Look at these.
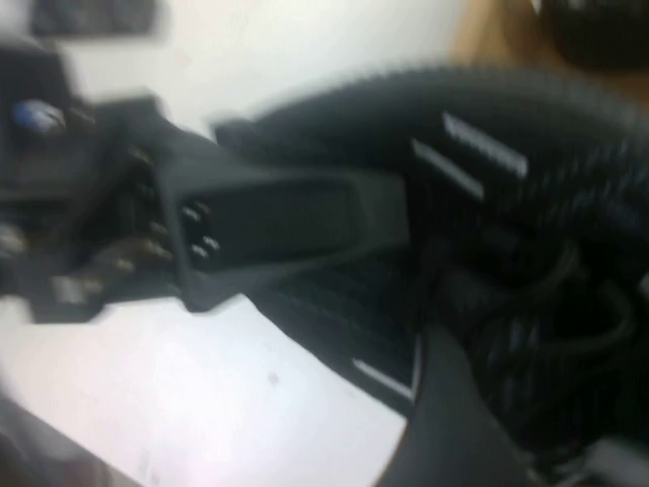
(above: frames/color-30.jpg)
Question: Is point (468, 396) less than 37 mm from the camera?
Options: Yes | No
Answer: No

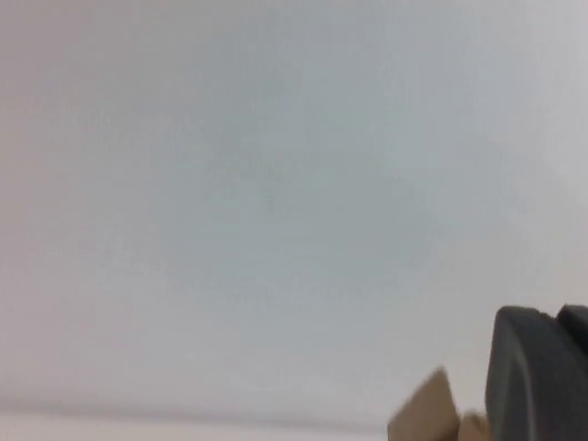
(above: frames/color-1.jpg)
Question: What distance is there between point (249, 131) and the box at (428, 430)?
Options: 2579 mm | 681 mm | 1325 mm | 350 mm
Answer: 350 mm

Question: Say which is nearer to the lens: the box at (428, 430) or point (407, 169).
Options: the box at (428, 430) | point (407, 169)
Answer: the box at (428, 430)

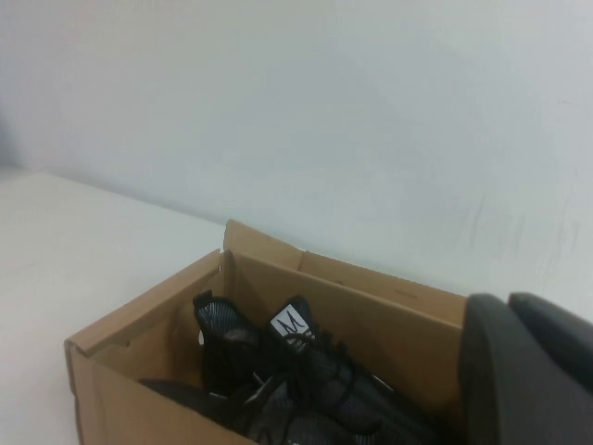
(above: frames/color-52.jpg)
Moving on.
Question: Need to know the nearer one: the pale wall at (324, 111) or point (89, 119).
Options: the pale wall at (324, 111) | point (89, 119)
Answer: the pale wall at (324, 111)

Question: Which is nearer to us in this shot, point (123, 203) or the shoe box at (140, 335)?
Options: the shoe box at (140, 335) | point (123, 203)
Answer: the shoe box at (140, 335)

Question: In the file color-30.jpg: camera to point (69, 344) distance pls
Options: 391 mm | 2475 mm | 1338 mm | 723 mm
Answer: 723 mm

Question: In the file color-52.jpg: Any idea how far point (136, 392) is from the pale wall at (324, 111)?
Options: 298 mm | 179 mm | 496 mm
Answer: 496 mm

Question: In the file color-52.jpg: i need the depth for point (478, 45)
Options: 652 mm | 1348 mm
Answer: 652 mm

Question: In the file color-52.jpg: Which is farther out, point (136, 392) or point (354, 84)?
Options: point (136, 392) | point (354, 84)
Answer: point (354, 84)

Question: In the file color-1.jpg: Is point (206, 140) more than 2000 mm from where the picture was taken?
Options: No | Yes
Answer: No

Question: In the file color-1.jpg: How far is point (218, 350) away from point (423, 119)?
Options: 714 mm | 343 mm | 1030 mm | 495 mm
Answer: 343 mm

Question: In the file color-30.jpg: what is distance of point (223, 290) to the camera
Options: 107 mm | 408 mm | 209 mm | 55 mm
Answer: 209 mm

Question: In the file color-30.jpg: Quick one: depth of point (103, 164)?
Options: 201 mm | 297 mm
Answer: 201 mm

